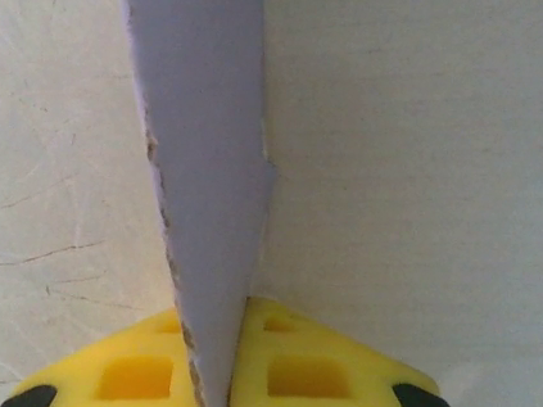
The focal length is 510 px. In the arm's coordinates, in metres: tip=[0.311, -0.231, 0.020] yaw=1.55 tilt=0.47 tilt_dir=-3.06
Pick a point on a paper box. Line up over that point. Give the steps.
Paper box: pixel (199, 87)
Spot straight below the gripper: (222, 321)
Gap right in the picture ≈ -0.002 m
Gap up in the picture ≈ 0.041 m
Picture right, in the arm's axes = (cos(yaw), sin(yaw)) = (cos(1.55), sin(1.55)) = (0.021, 1.000)
Picture up, in the arm's axes = (-sin(yaw), cos(yaw)) = (-1.000, 0.021)
Move = gap right × picture right + gap up × picture up = -0.002 × (0.021, 1.000) + 0.041 × (-1.000, 0.021) = (-0.041, -0.001) m
Goal = tip + move = (0.311, -0.231) + (-0.041, -0.001) = (0.270, -0.232) m
Distance to move = √((-0.041)² + (-0.001)²) = 0.041 m
Lined up to begin with (within 0.02 m)? 0.041 ≥ 0.02, so no
